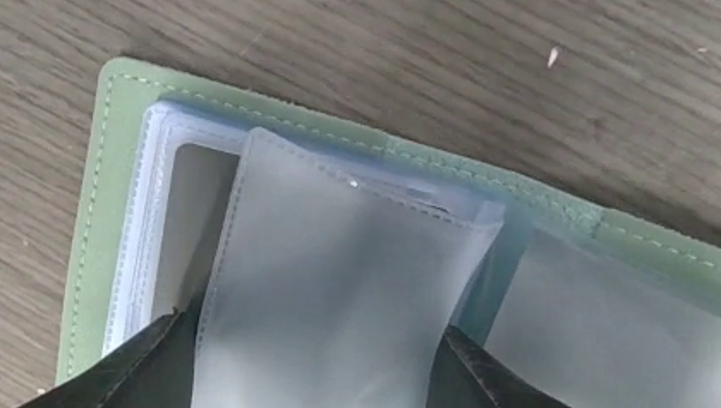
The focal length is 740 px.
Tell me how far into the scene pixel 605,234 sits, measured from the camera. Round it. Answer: 6 in from the camera.
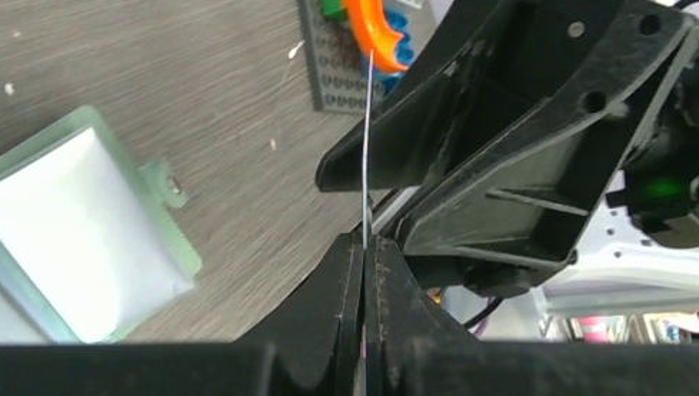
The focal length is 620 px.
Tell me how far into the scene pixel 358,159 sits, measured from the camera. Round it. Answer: 8 in from the camera.
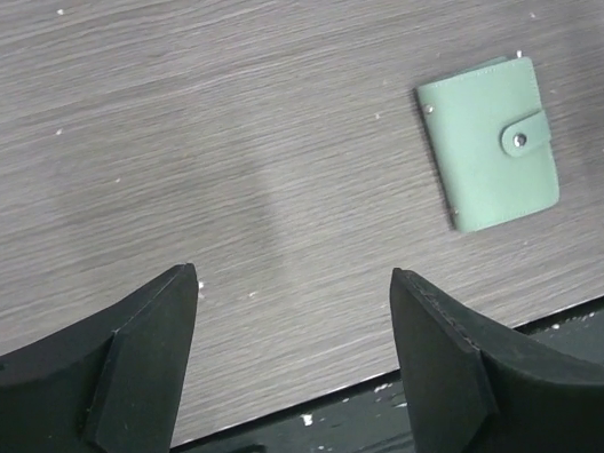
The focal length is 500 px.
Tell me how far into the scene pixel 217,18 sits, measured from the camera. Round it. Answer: 12 in from the camera.
